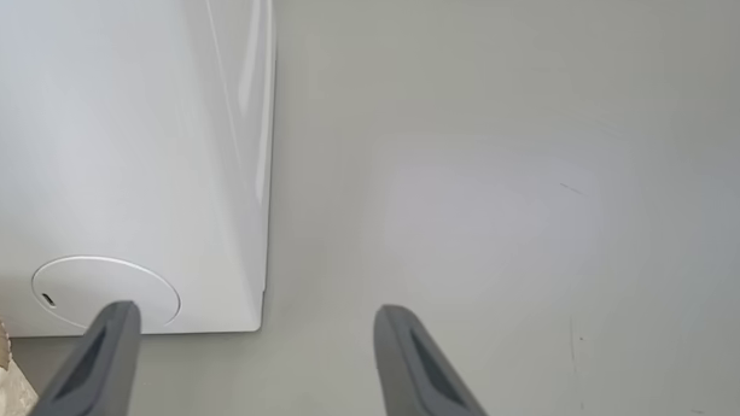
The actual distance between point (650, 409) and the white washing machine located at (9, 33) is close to 446 millimetres.
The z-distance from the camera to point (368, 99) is 624 millimetres.
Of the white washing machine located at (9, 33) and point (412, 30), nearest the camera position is the white washing machine located at (9, 33).
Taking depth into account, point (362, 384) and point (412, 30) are 420 millimetres apart.
